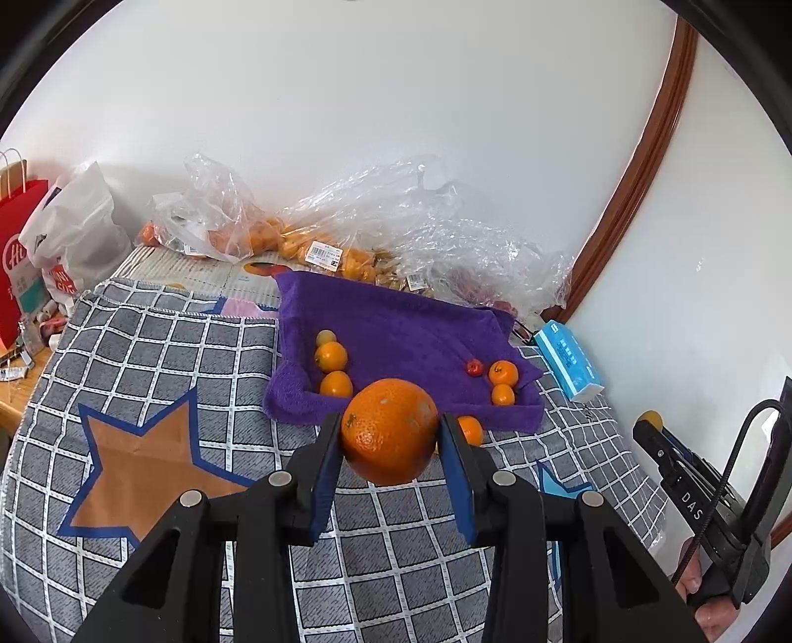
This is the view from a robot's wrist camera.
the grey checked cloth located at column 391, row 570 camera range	188 mm
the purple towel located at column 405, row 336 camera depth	422 mm
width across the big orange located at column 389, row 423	34 mm
